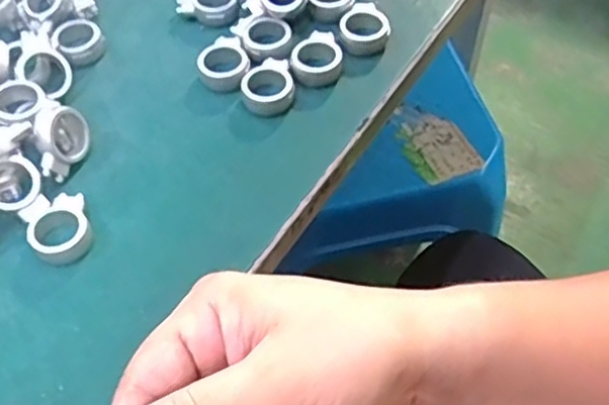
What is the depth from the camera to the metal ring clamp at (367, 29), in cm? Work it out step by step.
Edges: (364, 2), (364, 57)
Real size across the line of sight ≈ 2.9 cm
Size in pixels = 57 - 2 = 55 px
Focal length ≈ 670 px
Depth = focal length · real size / size in pixels = 670 · 2.9 / 55 = 35.3 cm
